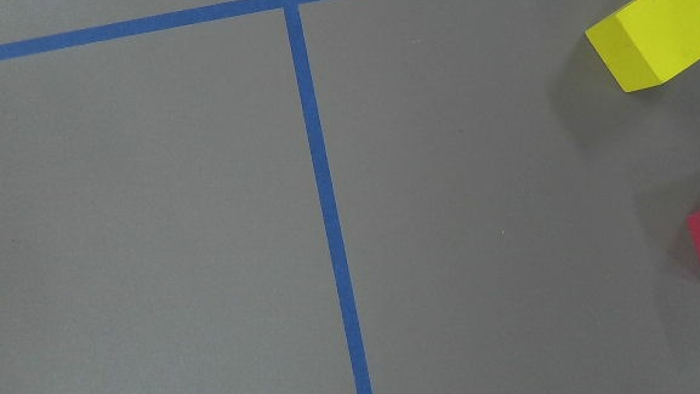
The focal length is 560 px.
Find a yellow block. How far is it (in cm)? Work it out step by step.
Position in the image: (661, 33)
Edge pixels: (634, 0), (681, 70)
Span in the image = √((681 - 634)² + (70 - 0)²) = 84 px
Real span ≈ 4.9 cm
Depth = focal length × real span / span in the image = 560 × 4.9 / 84 = 32.7 cm
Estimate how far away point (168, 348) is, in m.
0.370
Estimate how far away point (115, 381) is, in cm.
36.9
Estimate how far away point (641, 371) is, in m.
0.378
